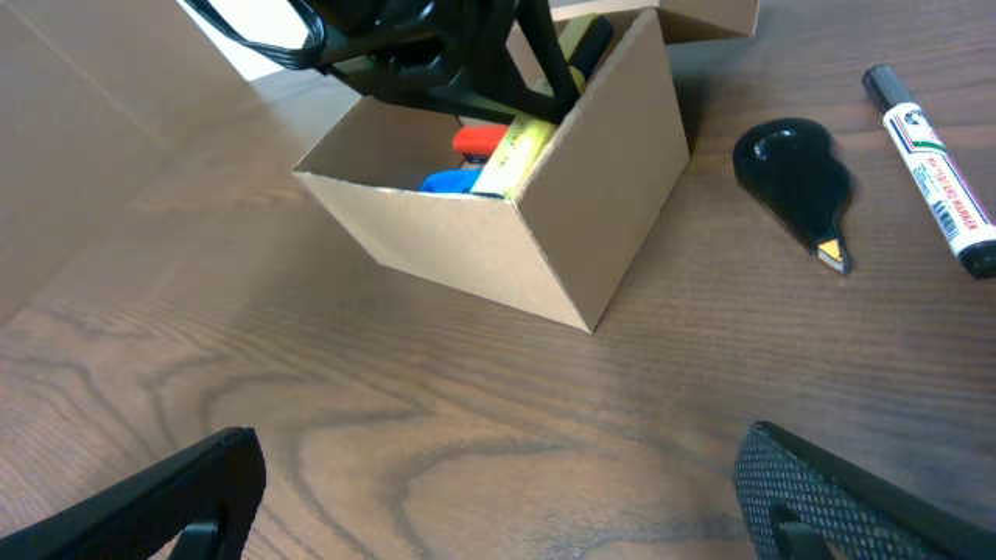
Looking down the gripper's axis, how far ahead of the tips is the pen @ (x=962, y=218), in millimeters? 122 millimeters
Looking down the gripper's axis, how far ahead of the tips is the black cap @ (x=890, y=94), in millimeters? 202 millimeters
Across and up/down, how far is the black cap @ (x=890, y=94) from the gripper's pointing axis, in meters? right: 0.202 meters, then up: 0.051 meters
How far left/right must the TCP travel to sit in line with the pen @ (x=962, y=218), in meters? right: 0.188 meters
